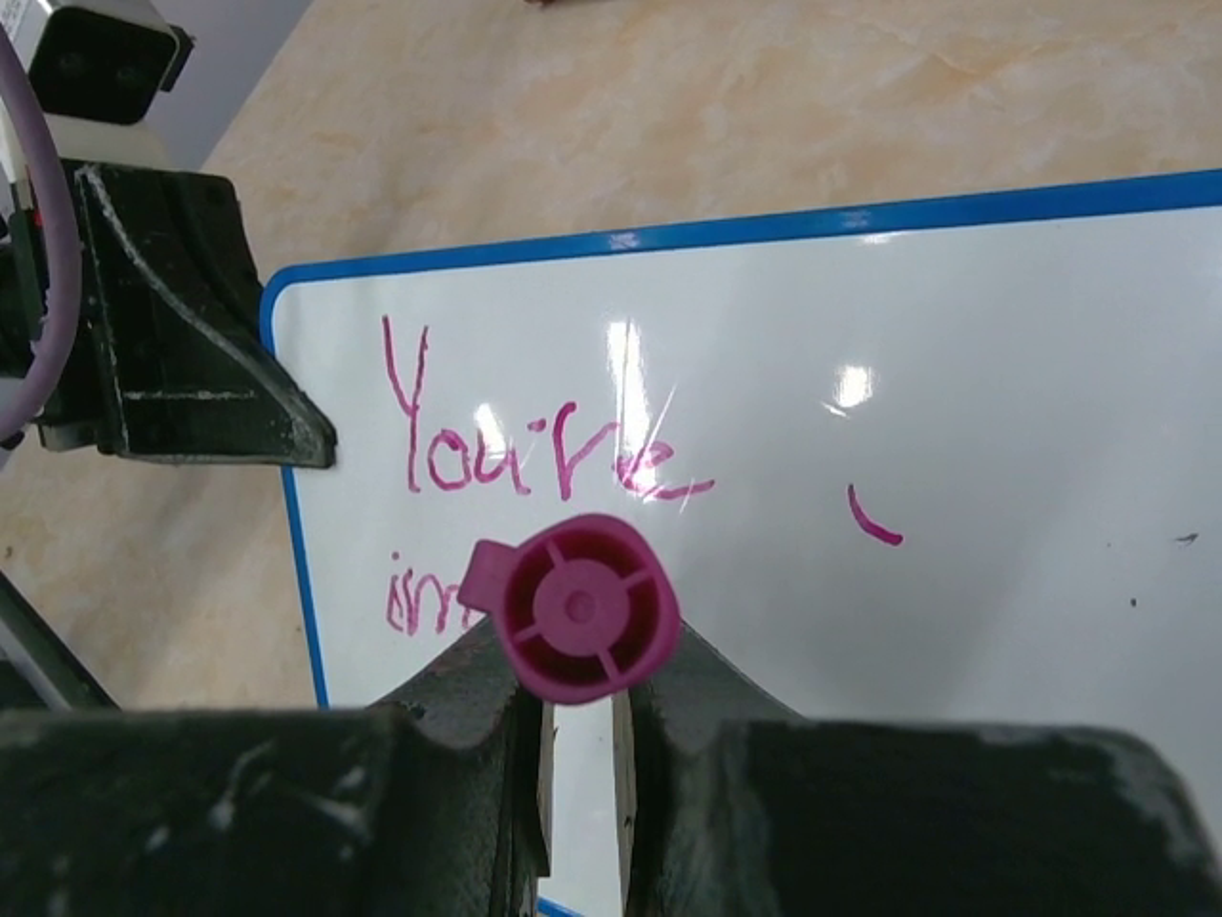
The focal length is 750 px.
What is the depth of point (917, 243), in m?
0.146
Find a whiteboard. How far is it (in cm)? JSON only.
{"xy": [990, 362], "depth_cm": 14.4}
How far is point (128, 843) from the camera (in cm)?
3.0
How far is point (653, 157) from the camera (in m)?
0.387
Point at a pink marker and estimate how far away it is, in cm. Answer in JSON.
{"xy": [579, 600], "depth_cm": 7.2}
